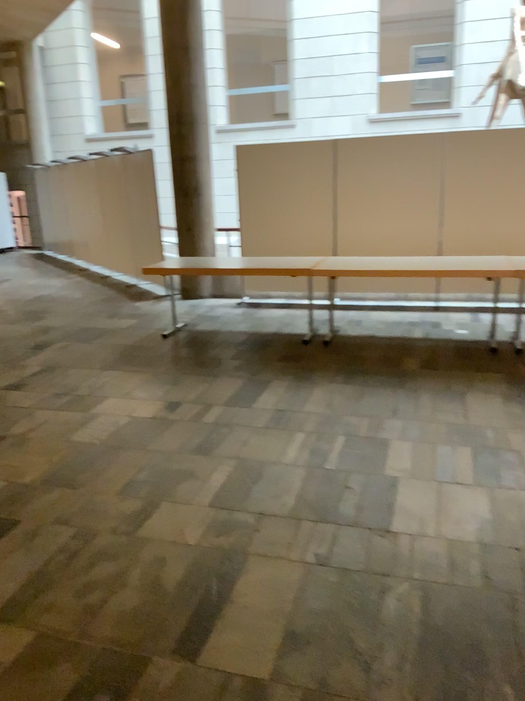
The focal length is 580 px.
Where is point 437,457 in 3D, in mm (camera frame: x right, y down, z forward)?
(961, 601, 3232)

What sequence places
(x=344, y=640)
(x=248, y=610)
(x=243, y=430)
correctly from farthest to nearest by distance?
(x=243, y=430) > (x=248, y=610) > (x=344, y=640)

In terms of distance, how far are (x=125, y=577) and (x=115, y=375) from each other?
2.64 metres

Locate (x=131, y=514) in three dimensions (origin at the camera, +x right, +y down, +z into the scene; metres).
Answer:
(-0.63, 0.79, 2.78)

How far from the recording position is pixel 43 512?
2.83 metres

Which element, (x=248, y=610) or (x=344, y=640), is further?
(x=248, y=610)

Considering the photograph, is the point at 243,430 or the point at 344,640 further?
the point at 243,430

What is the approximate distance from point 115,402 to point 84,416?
0.93 ft

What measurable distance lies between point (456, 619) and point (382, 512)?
705 mm

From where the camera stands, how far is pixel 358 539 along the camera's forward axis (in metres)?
2.53

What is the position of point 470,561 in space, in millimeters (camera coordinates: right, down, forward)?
(836, 860, 2365)

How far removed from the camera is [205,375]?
4.77 m

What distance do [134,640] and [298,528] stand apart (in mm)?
874

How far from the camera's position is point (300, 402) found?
163 inches

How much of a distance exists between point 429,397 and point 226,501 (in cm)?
187

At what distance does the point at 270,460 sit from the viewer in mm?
3303

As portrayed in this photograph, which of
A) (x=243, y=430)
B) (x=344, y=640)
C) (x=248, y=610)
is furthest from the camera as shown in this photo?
(x=243, y=430)

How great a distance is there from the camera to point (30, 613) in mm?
2160

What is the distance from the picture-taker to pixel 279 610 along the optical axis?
2.12 metres

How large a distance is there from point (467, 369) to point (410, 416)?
1114mm

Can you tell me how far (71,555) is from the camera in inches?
97.6

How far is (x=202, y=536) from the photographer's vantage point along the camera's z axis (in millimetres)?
2588
